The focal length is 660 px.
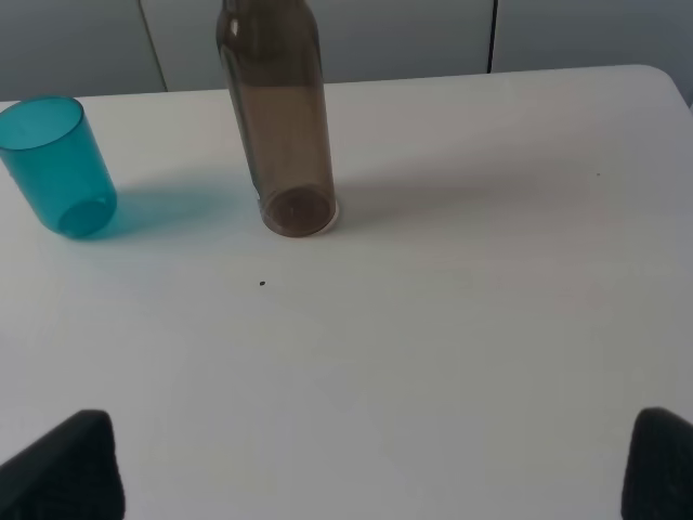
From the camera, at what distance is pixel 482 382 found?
0.421 meters

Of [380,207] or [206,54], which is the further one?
[206,54]

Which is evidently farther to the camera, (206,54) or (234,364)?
(206,54)

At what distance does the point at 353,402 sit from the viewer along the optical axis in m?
0.418

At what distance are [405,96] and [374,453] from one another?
1.245ft

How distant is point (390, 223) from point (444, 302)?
91 millimetres

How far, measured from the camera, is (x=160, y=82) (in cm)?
82.7

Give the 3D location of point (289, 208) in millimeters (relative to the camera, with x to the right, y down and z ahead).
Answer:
(-46, -41, 511)

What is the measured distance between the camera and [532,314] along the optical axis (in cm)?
45.6

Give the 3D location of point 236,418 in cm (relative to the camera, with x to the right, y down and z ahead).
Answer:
(-7.0, 9.9, 41.5)

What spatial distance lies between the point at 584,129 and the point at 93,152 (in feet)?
1.374

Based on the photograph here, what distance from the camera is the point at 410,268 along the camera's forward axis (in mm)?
493

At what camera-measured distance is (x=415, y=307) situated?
1.531ft

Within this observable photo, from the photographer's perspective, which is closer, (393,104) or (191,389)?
(191,389)

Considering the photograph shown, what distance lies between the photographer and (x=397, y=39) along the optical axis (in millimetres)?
779

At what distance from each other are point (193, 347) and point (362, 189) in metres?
0.198

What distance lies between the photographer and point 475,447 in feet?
1.286
